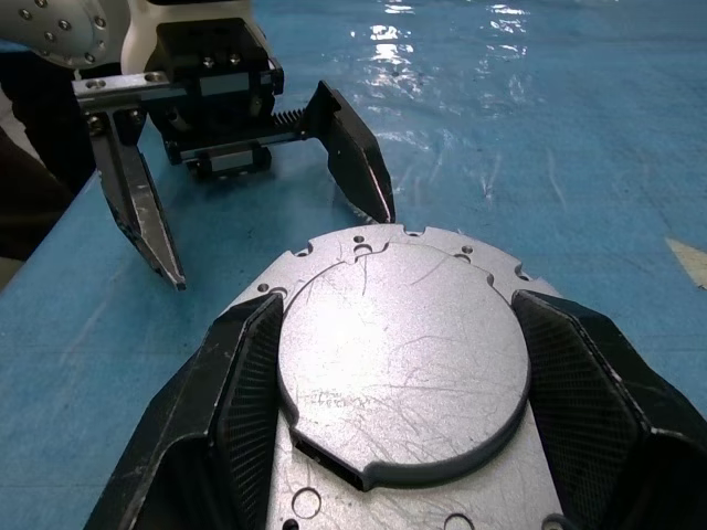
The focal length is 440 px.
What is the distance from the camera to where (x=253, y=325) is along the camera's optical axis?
0.266 feet

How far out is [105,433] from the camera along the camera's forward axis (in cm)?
13.8

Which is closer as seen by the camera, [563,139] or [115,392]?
[115,392]

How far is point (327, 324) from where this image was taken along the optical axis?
9.2cm

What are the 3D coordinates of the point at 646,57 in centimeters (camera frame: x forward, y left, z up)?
(32.4, -22.2, 15.8)

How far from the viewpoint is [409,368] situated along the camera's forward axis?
0.083m

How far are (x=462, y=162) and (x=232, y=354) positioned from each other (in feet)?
0.636

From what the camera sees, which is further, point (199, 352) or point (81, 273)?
point (81, 273)

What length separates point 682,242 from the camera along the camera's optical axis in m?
0.190

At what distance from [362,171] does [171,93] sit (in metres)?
0.077

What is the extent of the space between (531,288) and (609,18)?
40.2 cm

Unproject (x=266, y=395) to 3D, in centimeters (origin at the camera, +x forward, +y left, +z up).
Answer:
(7.9, 1.5, -2.3)

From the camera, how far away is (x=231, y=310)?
0.087 m

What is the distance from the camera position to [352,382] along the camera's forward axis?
0.081m

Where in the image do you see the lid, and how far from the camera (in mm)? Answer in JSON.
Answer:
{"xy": [403, 347], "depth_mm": 87}

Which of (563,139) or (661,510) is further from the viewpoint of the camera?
(563,139)

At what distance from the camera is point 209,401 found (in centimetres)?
6.3

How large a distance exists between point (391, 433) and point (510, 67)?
0.317 m
